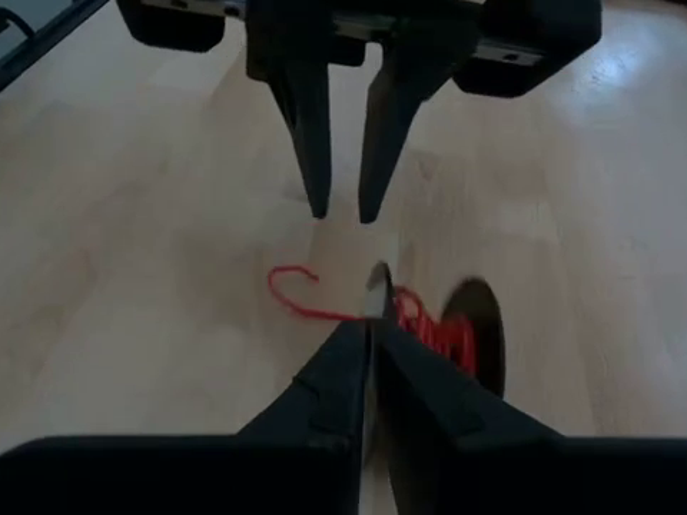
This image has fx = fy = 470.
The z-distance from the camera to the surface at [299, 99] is 17.5 cm.
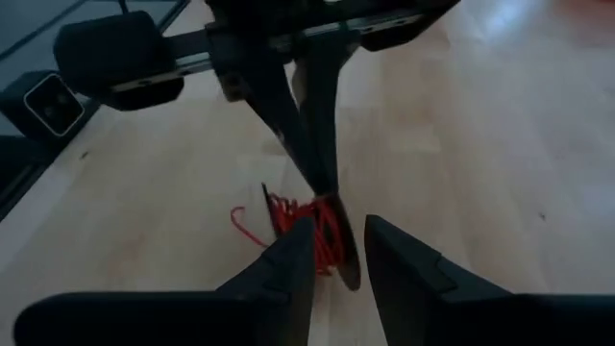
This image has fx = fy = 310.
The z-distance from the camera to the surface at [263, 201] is 23.3 cm.
